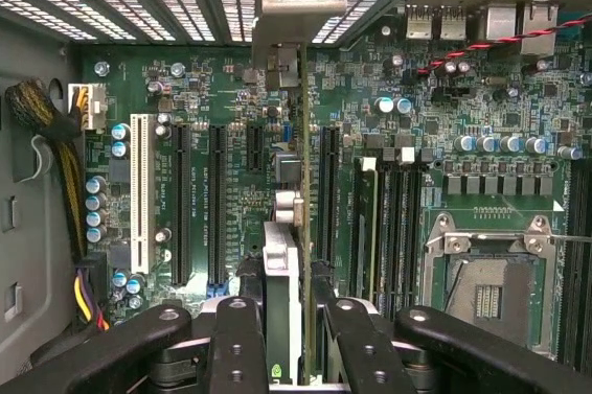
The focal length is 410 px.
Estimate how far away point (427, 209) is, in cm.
23.4
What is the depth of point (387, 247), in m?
0.234
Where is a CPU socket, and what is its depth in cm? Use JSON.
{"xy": [490, 290], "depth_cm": 23.6}
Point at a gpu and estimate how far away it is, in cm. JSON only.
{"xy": [282, 279], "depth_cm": 12.8}
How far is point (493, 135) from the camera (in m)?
0.231
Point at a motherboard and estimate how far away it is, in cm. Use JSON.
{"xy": [240, 101], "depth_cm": 22.9}
